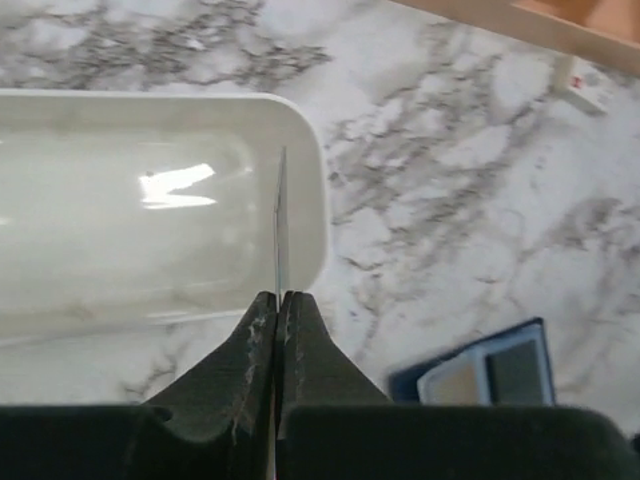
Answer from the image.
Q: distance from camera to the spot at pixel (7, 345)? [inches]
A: Looks like 11.4 inches.
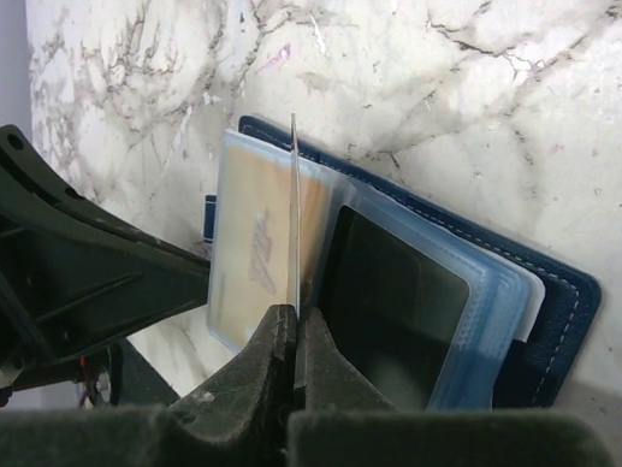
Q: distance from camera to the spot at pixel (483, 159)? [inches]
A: Looks like 5.3 inches.
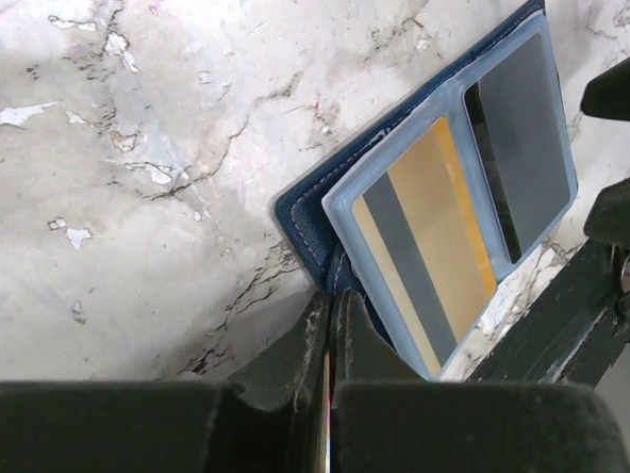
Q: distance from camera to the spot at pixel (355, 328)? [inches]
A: Looks like 4.2 inches.
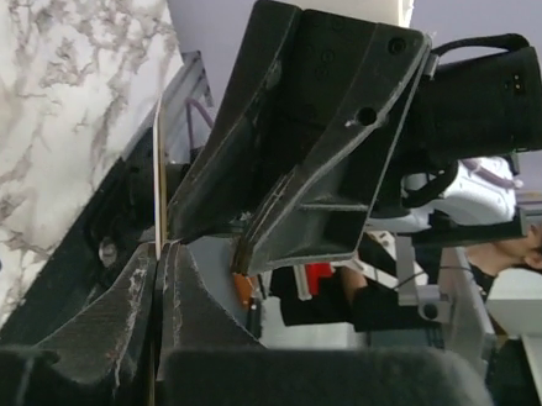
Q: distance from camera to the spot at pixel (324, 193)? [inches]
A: Looks like 8.8 inches.
